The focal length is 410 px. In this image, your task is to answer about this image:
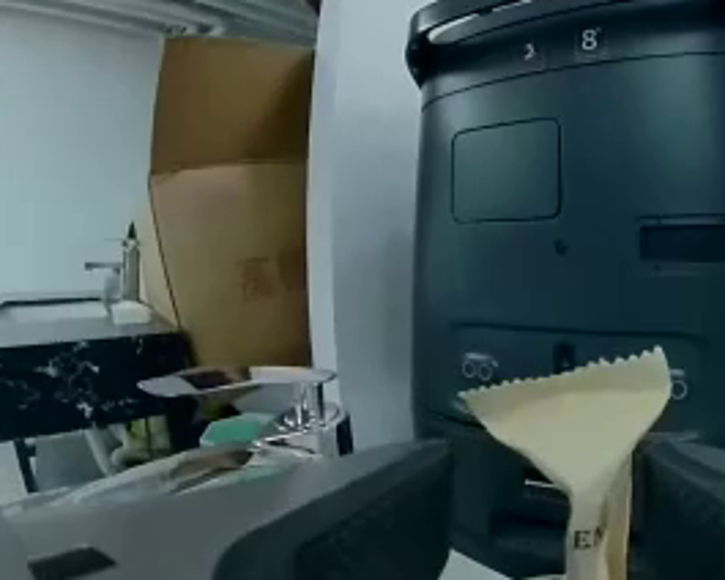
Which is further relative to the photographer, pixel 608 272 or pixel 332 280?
pixel 332 280

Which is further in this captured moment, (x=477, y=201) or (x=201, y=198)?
(x=201, y=198)

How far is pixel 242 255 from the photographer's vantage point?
905mm

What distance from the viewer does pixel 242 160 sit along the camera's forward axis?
89.6cm

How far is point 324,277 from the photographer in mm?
780

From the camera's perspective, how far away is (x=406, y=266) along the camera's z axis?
0.84 metres

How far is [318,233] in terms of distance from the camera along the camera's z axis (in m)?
0.79

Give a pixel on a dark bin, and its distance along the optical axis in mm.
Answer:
[608, 231], 386 mm

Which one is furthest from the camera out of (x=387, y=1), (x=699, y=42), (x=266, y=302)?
(x=266, y=302)

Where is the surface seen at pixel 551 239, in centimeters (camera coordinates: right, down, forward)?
(21.0, -5.7, 43.5)

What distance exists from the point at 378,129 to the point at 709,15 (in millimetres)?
597

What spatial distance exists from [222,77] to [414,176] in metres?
0.40

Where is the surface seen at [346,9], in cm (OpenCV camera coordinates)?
(-6.8, -50.8, 70.4)

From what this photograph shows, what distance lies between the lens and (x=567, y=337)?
43.2 centimetres

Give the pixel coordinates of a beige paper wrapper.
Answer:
(584, 488)

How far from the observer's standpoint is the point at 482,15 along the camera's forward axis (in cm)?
43.6

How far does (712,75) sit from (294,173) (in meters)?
0.83

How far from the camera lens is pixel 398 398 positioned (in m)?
0.84

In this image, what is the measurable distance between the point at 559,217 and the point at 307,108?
2.132 feet
